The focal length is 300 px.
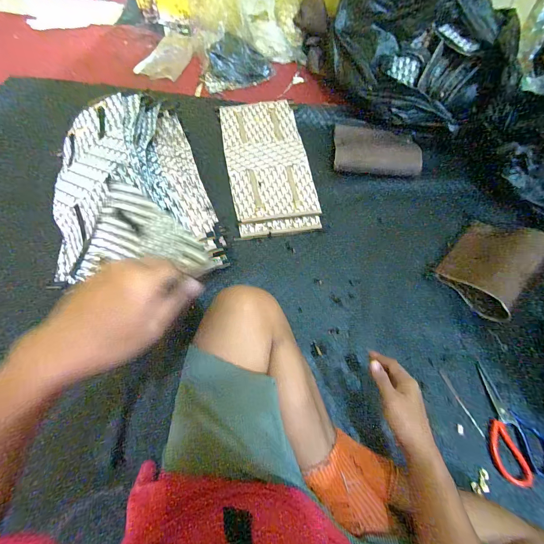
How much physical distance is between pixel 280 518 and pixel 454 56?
1122 millimetres

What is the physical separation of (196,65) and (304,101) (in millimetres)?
403

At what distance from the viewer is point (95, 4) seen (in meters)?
1.249

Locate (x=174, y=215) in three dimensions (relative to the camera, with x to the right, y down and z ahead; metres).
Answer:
(-0.207, -0.120, 0.640)

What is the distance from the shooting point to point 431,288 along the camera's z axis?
73.0 centimetres

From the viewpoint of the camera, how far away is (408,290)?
73.4cm

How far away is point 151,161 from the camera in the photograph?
2.174 feet

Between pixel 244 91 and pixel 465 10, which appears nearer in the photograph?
pixel 465 10

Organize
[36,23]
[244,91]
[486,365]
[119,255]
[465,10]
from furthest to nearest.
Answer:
[36,23] > [244,91] > [465,10] > [486,365] > [119,255]

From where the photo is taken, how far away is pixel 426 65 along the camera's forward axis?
2.729 feet

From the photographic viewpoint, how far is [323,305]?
28.43 inches

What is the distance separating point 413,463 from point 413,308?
1.214ft

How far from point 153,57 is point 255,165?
60.2 cm

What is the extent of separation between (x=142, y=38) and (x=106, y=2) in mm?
412

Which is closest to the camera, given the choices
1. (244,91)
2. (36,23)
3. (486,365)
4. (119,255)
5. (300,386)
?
(300,386)

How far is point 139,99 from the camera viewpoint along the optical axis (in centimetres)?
73.2

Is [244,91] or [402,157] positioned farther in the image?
[244,91]

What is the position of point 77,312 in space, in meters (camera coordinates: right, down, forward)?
(-0.159, 0.033, 0.245)

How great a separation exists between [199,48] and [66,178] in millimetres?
704

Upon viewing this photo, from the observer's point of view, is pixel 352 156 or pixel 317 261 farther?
pixel 352 156

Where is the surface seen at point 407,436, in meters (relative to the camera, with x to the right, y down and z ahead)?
(0.195, 0.238, 0.433)

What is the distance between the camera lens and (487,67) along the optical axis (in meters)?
0.821

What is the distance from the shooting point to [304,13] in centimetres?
103.6
